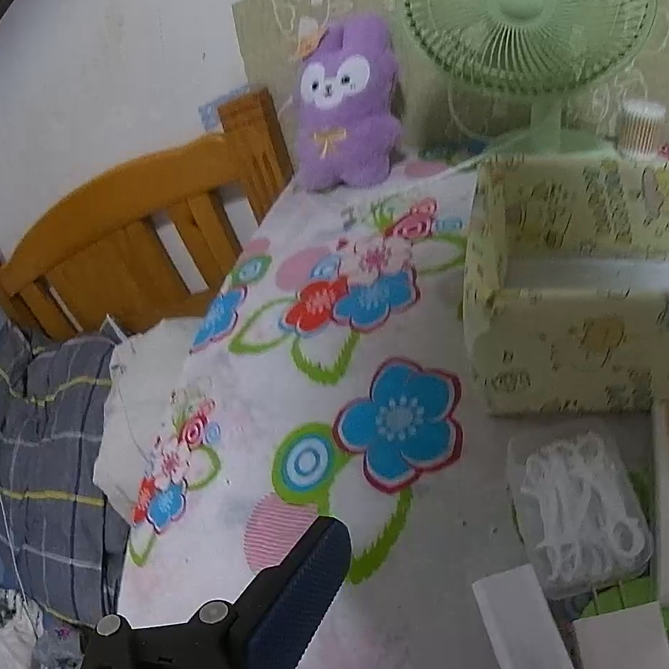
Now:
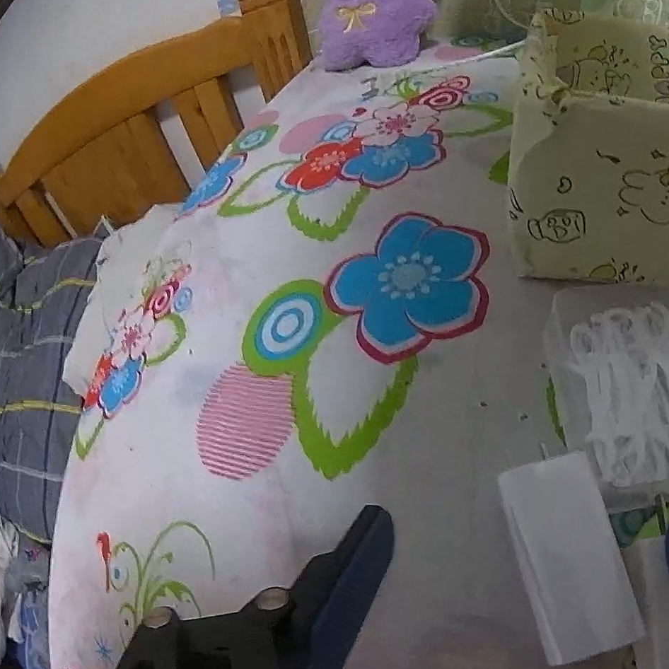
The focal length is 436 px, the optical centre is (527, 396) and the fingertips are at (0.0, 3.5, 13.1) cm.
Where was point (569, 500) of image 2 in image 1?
[522, 596]
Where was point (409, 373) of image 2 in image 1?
[407, 501]
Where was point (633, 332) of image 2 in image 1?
[573, 459]
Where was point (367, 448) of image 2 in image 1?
[381, 560]
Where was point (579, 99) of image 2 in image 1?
[507, 301]
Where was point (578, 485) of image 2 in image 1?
[527, 586]
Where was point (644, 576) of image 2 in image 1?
[578, 642]
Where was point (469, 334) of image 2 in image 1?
[450, 467]
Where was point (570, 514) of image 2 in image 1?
[523, 605]
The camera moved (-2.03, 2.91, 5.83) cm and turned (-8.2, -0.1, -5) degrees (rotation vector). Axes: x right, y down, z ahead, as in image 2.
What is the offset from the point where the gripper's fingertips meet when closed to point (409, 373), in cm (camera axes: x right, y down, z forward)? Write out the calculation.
In image 1: (407, 501)
Lens distortion: too large to triangulate
Depth ≈ 18.1 cm
Right of the camera ≈ -5.1 cm
Down from the camera ≈ -1.0 cm
From the fingertips = (right, down, depth) - fingertips = (-5.1, -1.0, 18.1) - (0.0, 3.5, 13.1) = (-5.1, -4.5, 5.0) cm
Would the fingertips close on that exact spot? no
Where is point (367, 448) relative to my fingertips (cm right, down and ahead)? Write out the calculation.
In image 1: (381, 560)
Lens distortion: too large to triangulate
Depth ≈ 16.5 cm
Right of the camera ≈ -6.4 cm
Down from the camera ≈ 2.1 cm
From the fingertips = (right, down, depth) - fingertips = (-6.4, 2.1, 16.5) - (0.0, 3.5, 13.1) = (-6.4, -1.4, 3.4) cm
Would the fingertips close on that exact spot? no
